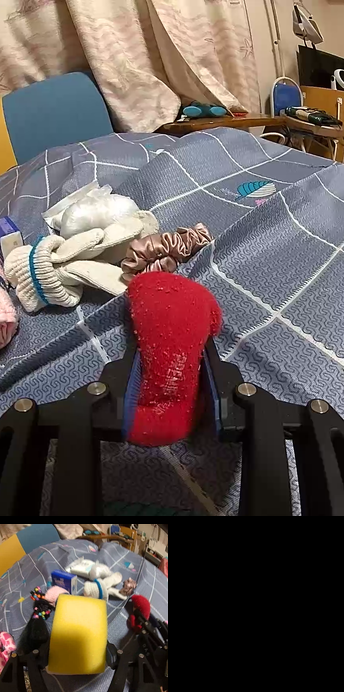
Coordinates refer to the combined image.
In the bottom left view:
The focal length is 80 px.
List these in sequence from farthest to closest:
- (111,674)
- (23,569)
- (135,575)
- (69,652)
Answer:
(23,569) → (135,575) → (111,674) → (69,652)

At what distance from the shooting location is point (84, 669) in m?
0.069

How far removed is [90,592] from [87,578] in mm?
95

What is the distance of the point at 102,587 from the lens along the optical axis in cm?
15.4

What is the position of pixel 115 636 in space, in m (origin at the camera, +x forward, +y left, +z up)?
(0.145, -0.064, -0.055)

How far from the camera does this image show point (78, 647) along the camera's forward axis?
0.080 meters

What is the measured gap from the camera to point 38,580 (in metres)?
0.258

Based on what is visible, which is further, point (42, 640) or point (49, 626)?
point (49, 626)

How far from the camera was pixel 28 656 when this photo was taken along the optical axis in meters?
0.054

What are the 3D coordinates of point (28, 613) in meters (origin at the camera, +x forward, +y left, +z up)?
(0.180, 0.151, -0.012)

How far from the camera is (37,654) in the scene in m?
0.060

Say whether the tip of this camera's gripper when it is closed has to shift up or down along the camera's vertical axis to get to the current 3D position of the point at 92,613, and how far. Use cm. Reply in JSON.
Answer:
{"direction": "up", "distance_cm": 3.8}

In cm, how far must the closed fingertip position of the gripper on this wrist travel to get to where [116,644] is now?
8.2

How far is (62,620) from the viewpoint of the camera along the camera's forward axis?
89mm

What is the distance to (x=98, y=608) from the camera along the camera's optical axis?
0.346 feet

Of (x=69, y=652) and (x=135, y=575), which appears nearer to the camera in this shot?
(x=69, y=652)

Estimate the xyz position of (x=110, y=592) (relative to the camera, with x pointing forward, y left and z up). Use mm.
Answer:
(170, -60, 35)

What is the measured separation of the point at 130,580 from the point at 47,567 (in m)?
0.285

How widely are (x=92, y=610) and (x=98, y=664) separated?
0.224 ft

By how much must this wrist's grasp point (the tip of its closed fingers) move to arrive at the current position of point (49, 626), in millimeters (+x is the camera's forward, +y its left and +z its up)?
(32, 63, 4)

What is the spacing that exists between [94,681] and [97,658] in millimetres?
80

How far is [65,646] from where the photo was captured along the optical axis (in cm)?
7.8

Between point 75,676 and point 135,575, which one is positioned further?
point 135,575

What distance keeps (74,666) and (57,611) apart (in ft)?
0.227

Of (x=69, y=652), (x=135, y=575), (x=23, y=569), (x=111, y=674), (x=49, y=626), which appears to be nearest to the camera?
(x=69, y=652)

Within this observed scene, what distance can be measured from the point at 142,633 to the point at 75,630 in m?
0.102

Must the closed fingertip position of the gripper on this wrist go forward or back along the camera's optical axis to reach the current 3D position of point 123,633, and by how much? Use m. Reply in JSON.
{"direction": "forward", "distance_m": 0.020}
